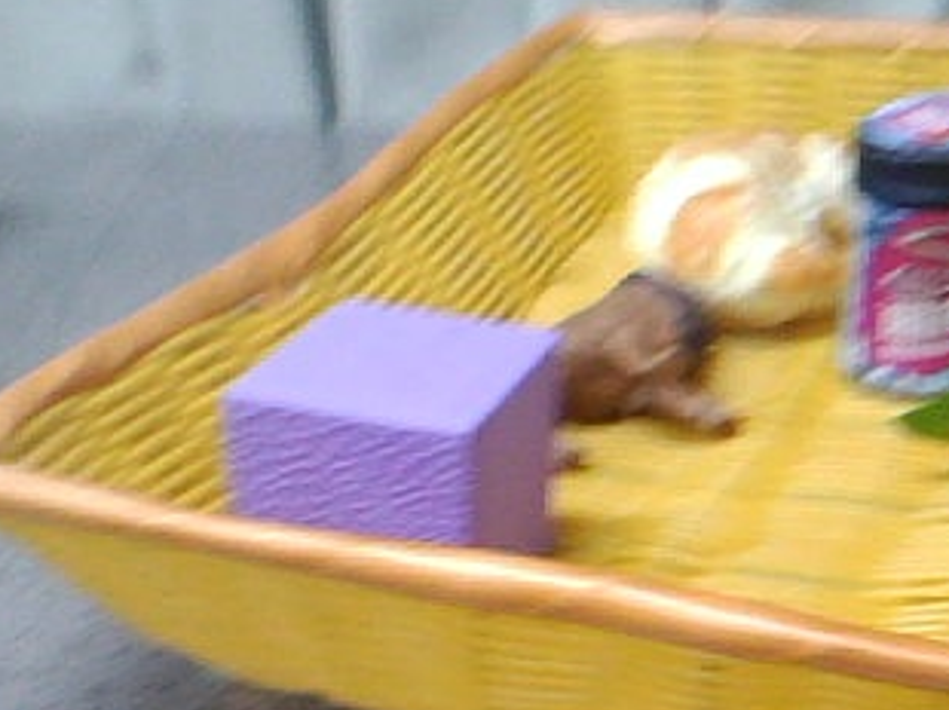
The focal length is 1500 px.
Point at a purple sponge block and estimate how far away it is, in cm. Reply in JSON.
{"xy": [402, 420], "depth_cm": 32.3}
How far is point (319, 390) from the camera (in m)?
0.34
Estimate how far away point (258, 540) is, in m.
0.28
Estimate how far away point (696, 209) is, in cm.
49.6
